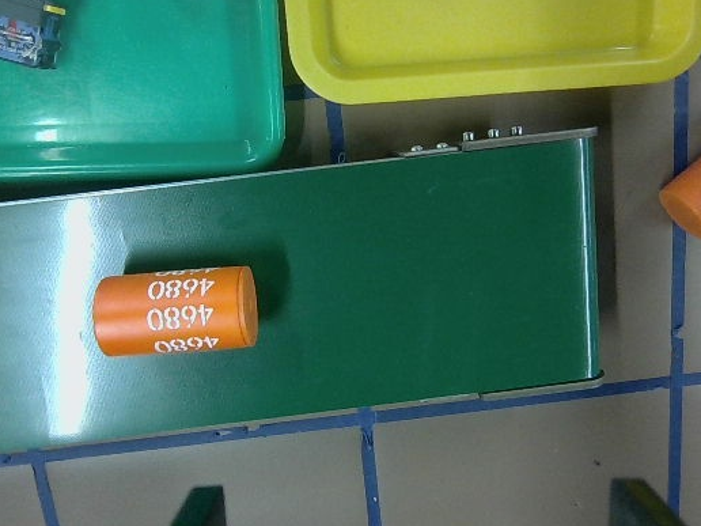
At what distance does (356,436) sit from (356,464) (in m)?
0.023

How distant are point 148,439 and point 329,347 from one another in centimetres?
17.9

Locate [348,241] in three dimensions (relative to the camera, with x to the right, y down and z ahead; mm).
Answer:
(-1, -13, 367)

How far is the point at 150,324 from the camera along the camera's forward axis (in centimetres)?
34.0

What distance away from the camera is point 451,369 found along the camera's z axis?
1.259 ft

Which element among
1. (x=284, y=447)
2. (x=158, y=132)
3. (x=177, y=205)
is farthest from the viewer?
(x=284, y=447)

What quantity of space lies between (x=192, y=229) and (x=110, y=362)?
9.6 centimetres

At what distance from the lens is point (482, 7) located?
405 mm

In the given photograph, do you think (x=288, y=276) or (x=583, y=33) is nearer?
(x=288, y=276)

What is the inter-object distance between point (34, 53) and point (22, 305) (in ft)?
0.485

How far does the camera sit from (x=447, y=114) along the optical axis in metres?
0.422

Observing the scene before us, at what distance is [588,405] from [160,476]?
32.6cm

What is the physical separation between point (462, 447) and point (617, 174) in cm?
22.9

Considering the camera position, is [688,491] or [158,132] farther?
[688,491]

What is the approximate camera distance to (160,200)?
1.187 ft

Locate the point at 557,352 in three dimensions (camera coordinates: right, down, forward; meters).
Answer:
(0.127, 0.055, 0.383)

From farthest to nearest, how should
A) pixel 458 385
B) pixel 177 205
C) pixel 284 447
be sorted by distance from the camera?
pixel 284 447, pixel 458 385, pixel 177 205

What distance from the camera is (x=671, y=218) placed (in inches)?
17.26

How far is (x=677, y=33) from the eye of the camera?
15.42 inches

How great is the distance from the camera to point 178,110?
41.2 cm

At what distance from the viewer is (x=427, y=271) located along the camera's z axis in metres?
0.371

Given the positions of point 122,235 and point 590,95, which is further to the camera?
point 590,95

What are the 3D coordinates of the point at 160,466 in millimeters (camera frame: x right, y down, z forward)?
(-141, 152, 472)
